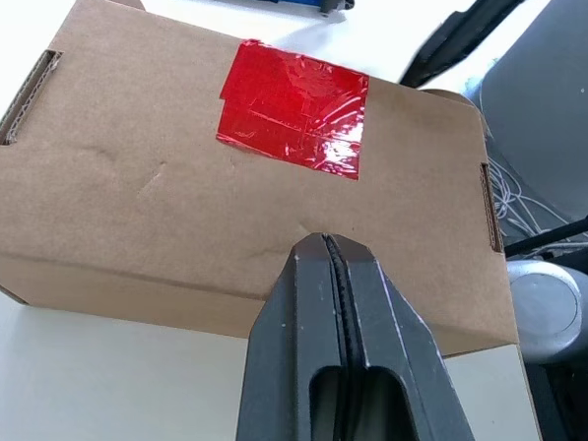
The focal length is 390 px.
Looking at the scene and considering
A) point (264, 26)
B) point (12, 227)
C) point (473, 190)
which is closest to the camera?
point (12, 227)

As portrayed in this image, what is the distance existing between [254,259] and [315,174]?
0.107 feet

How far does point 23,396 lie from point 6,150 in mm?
70

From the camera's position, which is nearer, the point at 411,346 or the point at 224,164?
the point at 411,346

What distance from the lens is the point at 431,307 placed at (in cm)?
10.9

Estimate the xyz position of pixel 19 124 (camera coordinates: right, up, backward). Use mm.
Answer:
(-74, 26, -104)

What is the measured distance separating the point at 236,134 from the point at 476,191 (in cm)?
8.0

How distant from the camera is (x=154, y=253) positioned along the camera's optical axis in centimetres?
9.7

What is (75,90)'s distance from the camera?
111 millimetres

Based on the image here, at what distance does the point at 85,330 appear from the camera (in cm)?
11.2

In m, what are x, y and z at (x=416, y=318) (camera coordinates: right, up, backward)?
(0.021, -0.017, -0.066)

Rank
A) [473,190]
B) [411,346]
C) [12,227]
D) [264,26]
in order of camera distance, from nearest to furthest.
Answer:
[411,346]
[12,227]
[473,190]
[264,26]

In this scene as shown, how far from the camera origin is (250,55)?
0.132 m

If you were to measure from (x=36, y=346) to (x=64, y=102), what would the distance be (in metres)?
0.070

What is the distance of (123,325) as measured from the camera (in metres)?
0.112

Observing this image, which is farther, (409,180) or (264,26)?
(264,26)

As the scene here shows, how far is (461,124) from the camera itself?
13.9cm

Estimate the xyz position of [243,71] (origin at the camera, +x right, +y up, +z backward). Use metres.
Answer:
(-0.017, 0.049, -0.128)

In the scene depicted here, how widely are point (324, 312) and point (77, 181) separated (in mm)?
74

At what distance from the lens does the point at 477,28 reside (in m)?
0.161

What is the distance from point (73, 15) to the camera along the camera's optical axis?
0.123 metres

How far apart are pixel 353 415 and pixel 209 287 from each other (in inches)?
1.88
